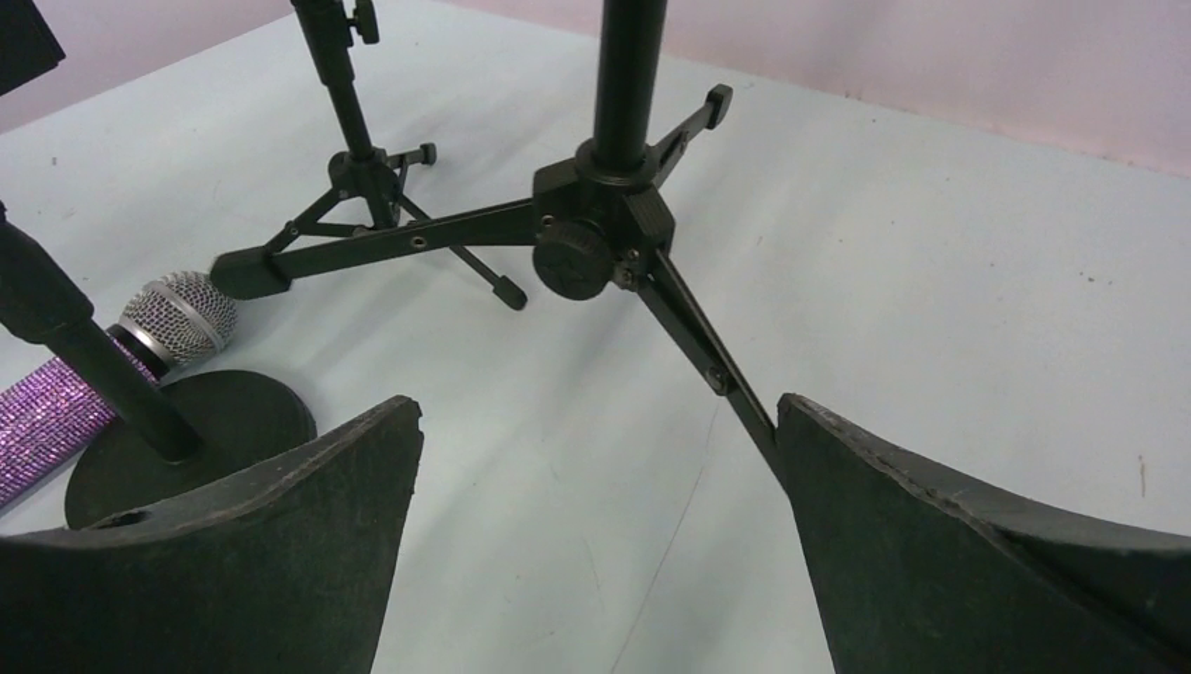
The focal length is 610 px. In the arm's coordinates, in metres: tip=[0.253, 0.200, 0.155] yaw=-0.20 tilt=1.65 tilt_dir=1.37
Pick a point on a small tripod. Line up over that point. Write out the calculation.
Small tripod: pixel (593, 221)
Where the gripper would land: (616, 620)
Offset right in the image ~ 0.000 m
Offset up in the image ~ 0.047 m
Image right, in the arm's axes = (cos(yaw), sin(yaw)) = (cos(-0.20), sin(-0.20)) = (0.980, -0.199)
Image up, in the arm's axes = (-sin(yaw), cos(yaw)) = (0.199, 0.980)
Move = offset right * image right + offset up * image up = 0.000 * (0.980, -0.199) + 0.047 * (0.199, 0.980) = (0.009, 0.046) m
Goal = tip + move = (0.253, 0.200) + (0.009, 0.046) = (0.262, 0.246) m
Length of the move = sqrt(0.009**2 + 0.046**2) = 0.047 m
Lined up before the move (within 0.02 m)? 0.047 >= 0.02, so no
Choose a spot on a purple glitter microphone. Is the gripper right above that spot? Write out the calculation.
Purple glitter microphone: pixel (172, 330)
Where the gripper would land: (616, 620)
Offset right in the image ~ -0.232 m
Offset up in the image ~ 0.132 m
Image right, in the arm's axes = (cos(yaw), sin(yaw)) = (cos(-0.20), sin(-0.20)) = (0.980, -0.199)
Image up, in the arm's axes = (-sin(yaw), cos(yaw)) = (0.199, 0.980)
Move = offset right * image right + offset up * image up = -0.232 * (0.980, -0.199) + 0.132 * (0.199, 0.980) = (-0.201, 0.176) m
Goal = tip + move = (0.253, 0.200) + (-0.201, 0.176) = (0.052, 0.376) m
Length of the move = sqrt((-0.201)**2 + 0.176**2) = 0.267 m
Lined up (within 0.02 m)? 0.267 >= 0.02, so no
